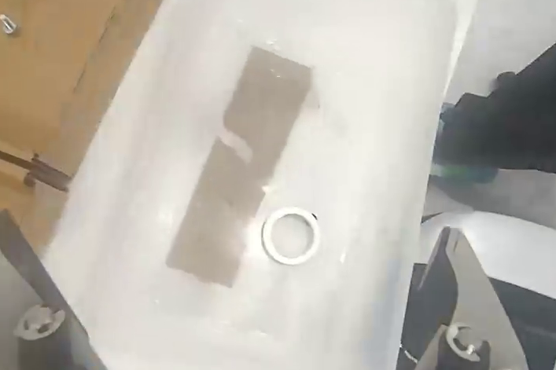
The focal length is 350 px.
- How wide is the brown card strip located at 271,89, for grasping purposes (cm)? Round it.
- I'd say 6 centimetres.
